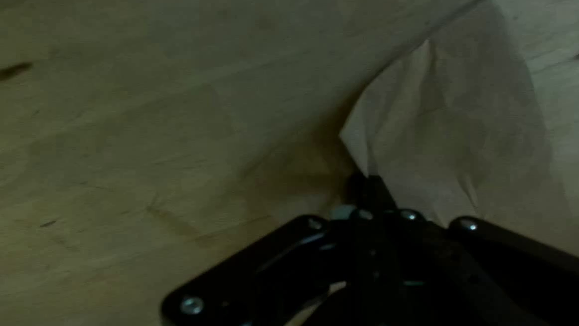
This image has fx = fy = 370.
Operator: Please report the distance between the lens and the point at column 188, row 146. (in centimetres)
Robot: around 15.7 cm
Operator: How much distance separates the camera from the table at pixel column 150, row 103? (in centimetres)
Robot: around 14.7 cm
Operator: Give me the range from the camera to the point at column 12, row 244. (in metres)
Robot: around 0.177 m
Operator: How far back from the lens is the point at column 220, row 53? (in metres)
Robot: around 0.139 m
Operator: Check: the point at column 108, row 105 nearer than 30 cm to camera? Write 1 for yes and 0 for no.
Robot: 1
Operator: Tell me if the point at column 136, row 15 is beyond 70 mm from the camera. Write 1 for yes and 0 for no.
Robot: 1
